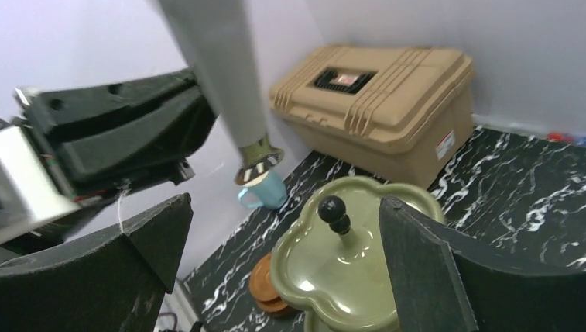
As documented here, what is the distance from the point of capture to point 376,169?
2.426ft

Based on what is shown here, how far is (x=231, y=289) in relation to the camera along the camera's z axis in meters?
0.76

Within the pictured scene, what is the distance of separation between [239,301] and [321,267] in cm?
41.2

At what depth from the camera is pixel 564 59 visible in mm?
538

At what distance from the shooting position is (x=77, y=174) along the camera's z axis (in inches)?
7.08

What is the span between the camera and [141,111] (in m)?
0.21

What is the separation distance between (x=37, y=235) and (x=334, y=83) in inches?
23.45

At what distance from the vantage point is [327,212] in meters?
0.34

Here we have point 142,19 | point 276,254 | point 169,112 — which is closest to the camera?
point 169,112

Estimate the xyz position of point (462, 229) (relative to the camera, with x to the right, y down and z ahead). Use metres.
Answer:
(0.302, 0.114, 0.589)

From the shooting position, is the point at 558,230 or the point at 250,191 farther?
the point at 250,191

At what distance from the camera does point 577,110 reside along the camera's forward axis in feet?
1.89

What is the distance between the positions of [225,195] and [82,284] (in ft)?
2.76

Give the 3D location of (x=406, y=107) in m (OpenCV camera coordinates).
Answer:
(0.190, -0.098, 0.558)

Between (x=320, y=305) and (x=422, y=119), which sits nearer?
(x=320, y=305)

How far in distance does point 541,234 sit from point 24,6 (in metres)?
0.94

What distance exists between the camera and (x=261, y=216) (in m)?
0.88

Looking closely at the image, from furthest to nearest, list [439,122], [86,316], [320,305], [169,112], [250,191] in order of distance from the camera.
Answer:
[250,191] → [439,122] → [320,305] → [169,112] → [86,316]

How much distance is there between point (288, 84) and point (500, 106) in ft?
1.55

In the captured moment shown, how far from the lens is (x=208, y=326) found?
28.31 inches

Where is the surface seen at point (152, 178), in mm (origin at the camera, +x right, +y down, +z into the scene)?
(-98, 8, 236)

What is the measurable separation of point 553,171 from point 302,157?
2.020ft

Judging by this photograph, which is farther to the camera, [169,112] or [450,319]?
[169,112]
